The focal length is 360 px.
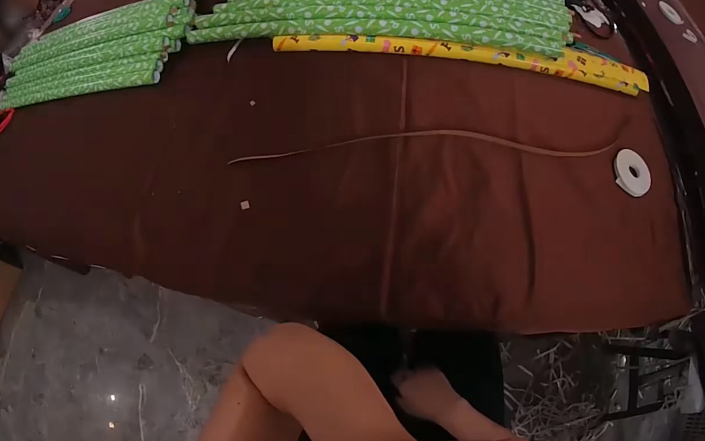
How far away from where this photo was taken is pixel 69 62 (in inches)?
23.50

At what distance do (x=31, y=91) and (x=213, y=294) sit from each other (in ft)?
2.669

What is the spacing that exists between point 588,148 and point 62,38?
120.0 centimetres

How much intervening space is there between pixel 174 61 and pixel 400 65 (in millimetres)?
454

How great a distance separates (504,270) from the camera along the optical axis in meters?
0.417

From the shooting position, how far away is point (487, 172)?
464mm

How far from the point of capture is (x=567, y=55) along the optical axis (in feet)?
1.652

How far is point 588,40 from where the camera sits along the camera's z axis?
0.564 metres

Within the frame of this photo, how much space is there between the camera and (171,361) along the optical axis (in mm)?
1139

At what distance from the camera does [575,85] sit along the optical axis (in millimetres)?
512

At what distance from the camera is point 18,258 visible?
47.87 inches

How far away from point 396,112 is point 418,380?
1.338ft

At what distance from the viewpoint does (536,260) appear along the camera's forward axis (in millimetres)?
415

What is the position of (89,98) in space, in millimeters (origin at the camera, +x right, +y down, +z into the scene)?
(-584, -274, 602)

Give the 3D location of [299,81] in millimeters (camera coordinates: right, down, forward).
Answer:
(-84, -231, 555)

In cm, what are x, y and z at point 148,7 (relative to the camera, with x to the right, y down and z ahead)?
(-44.4, -47.9, 59.0)
